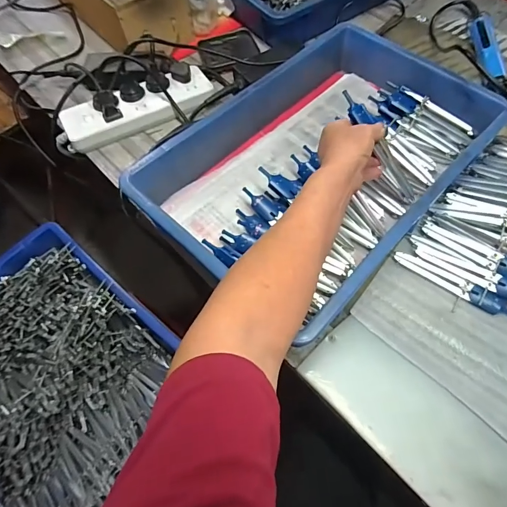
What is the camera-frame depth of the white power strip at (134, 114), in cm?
56.3
